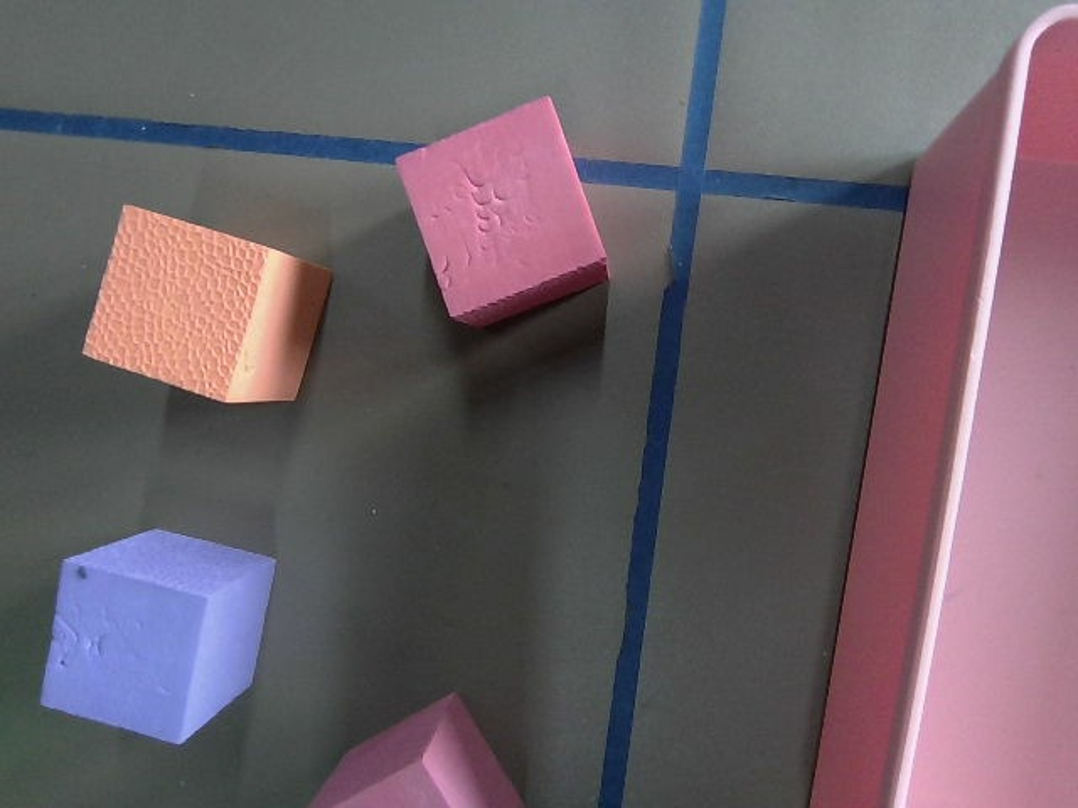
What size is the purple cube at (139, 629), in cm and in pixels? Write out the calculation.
Real size ≈ 8.2 cm
Edges: (57, 612), (256, 655)
Size in the image = sqrt((256 - 57)^2 + (655 - 612)^2) = 204 px
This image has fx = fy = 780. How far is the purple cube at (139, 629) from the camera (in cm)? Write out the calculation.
Distance = focal length * real size / size in the image = 780 * 8.2 / 204 = 31.4 cm
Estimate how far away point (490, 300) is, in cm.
27.8
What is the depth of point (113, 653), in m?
0.298
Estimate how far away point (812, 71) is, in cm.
31.8
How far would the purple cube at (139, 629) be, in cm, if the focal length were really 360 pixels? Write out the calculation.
Distance = focal length * real size / size in the image = 360 * 8.2 / 204 = 14.5 cm
